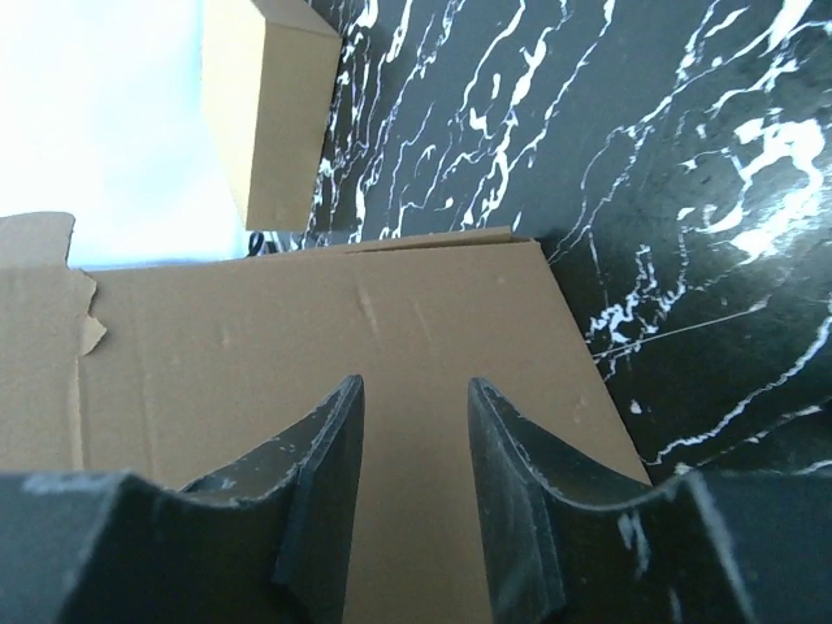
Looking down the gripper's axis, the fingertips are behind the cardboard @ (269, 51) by 31.5 centimeters.
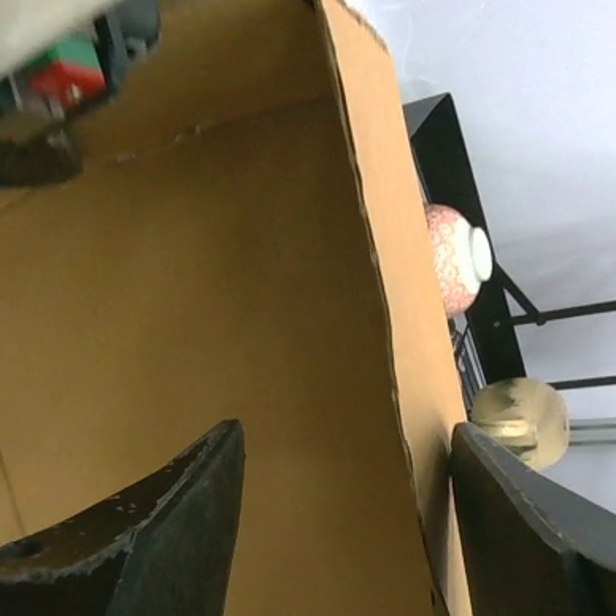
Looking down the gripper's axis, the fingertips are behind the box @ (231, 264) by 6.0 centimeters.
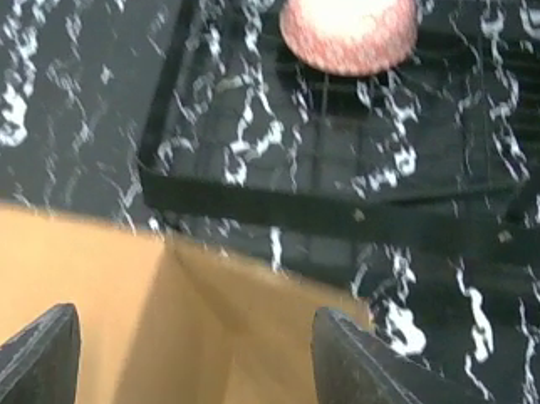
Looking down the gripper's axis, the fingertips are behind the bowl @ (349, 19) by 38.2 centimeters.
